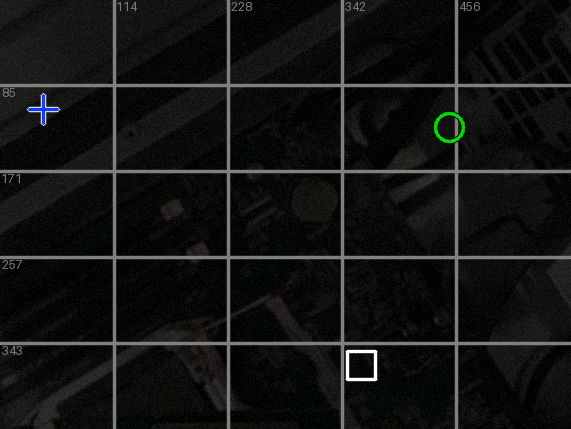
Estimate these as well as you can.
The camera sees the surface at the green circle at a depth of 14.7 inches.
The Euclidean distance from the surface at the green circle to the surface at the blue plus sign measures 7.4 inches.
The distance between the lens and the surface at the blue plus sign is 14.2 inches.
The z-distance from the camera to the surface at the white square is 13.6 inches.
